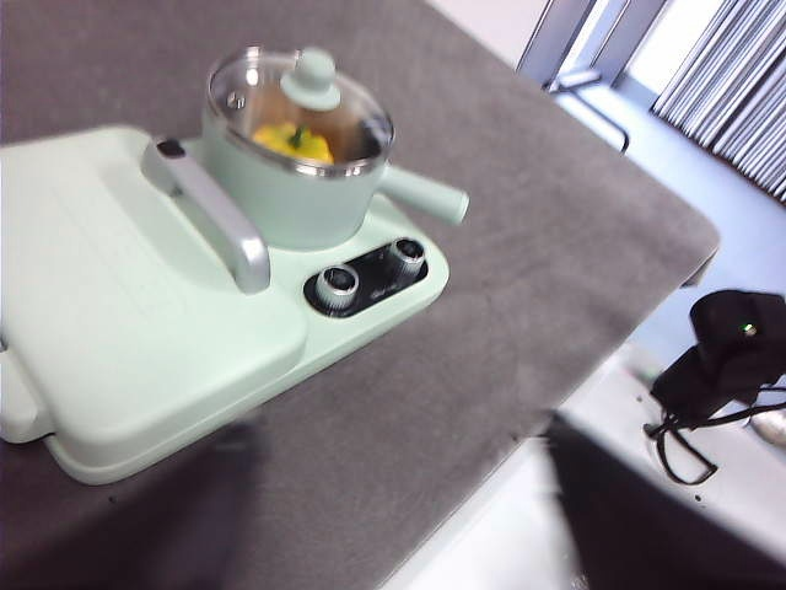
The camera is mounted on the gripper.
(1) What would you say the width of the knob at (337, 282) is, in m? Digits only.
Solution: 0.033
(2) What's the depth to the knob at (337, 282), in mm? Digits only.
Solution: 455
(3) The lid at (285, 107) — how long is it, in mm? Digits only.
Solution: 152
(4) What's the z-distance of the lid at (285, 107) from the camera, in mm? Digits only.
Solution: 446
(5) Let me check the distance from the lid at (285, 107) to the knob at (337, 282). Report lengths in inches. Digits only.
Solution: 5.7
